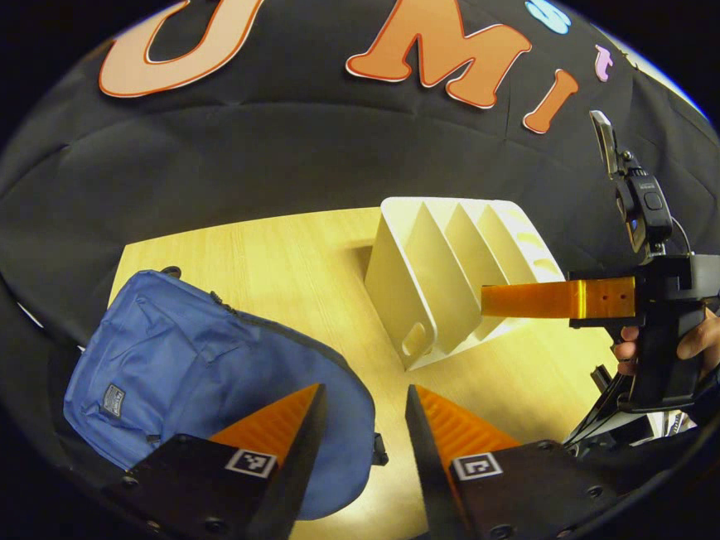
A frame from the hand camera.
Estimate how far the black cloth wall near x=248, y=146 lies from the tabletop near x=298, y=262 in the physical scene. Use mm. Just the number.
=> 296
So how far is the blue schoolbag near x=182, y=369 from the bookshelf near x=451, y=270, in mm? Just the number.
=> 430
Is the black cloth wall near x=248, y=146 at a shallower depth than the tabletop near x=298, y=262?
=> yes
Say which is nearer to the lens: the blue schoolbag near x=182, y=369 or the bookshelf near x=451, y=270.
=> blue schoolbag
Please tell me the depth of the point at x=262, y=451 as seen from the camera. Use mm. Just the number.
=> 66
